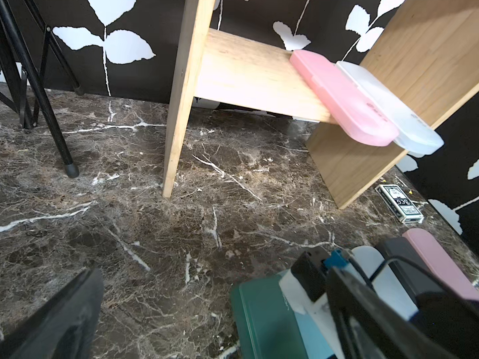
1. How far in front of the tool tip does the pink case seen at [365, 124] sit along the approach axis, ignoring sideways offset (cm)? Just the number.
19.2
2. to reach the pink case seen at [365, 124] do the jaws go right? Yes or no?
yes
